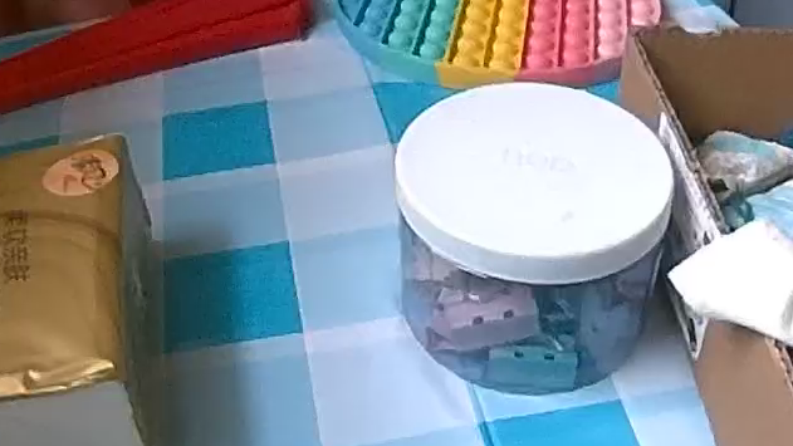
Which direction, right or left, in the image should the white lid be carried to place it onto the gold tissue pack?
Answer: left
With the origin at the white lid and x increasing to the right in the image, is the gold tissue pack's x coordinate positive or negative?
Answer: negative
Which of the gold tissue pack or the rainbow pop toy could a straight wire from the camera reach only using the longer length?
Answer: the rainbow pop toy
If you spun the picture half a turn, which of the white lid or the rainbow pop toy would sit higher in the frame?
Answer: the white lid
